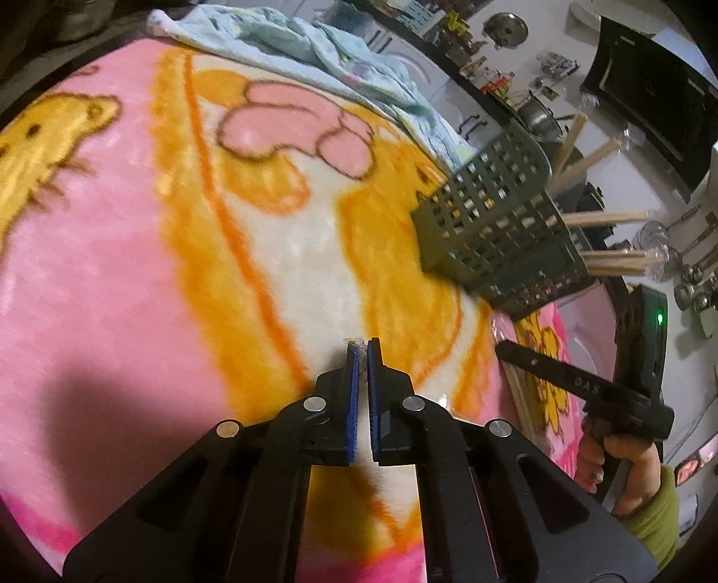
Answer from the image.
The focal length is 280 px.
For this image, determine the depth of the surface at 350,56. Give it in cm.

I'd estimate 30.4 cm.

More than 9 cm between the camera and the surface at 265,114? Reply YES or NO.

YES

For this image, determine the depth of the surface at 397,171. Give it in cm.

It's roughly 25.6 cm from the lens.

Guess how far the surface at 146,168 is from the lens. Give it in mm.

Its depth is about 99 mm.

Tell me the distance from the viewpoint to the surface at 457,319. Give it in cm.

It's roughly 20.0 cm from the lens.

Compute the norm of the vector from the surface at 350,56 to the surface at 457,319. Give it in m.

Estimated: 0.387 m.

